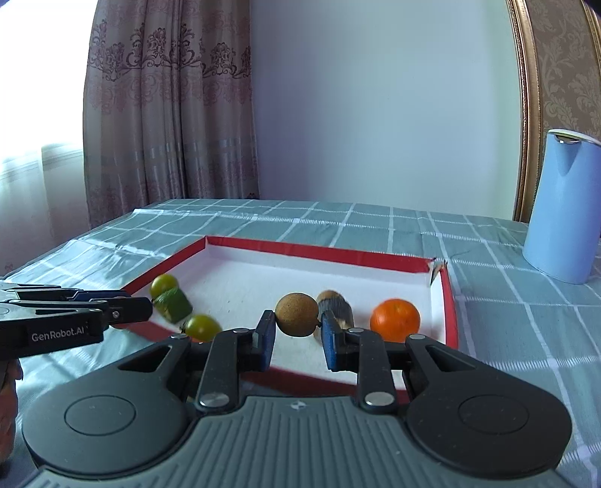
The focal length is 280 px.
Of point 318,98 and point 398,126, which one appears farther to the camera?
point 318,98

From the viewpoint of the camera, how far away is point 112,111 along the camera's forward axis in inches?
31.18

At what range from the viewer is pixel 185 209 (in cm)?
68.8

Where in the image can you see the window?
(38, 94)

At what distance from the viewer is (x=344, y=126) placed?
3.625ft

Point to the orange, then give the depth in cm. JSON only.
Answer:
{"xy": [394, 320], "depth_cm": 21.6}

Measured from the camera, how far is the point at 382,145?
1048mm

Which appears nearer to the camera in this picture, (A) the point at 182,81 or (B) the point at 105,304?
(B) the point at 105,304

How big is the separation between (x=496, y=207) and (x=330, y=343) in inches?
42.33

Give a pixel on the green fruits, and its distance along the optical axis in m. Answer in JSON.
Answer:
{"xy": [177, 308], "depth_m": 0.255}

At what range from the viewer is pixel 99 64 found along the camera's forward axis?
2.109 feet

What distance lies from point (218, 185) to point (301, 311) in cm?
128.5

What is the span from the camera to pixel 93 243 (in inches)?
19.04

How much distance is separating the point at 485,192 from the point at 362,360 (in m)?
1.079

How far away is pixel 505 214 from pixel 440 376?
1.094 meters

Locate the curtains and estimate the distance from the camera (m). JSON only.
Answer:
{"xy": [169, 113], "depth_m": 0.925}

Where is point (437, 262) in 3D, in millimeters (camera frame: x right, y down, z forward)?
(160, 14, 295)

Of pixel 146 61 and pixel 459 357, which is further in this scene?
pixel 146 61

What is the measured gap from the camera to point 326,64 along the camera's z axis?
1031 mm

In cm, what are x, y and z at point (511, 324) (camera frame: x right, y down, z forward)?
(22.6, 7.9, 22.6)

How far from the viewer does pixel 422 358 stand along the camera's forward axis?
73 millimetres

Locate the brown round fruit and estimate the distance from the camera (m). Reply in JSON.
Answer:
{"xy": [297, 314], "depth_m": 0.133}
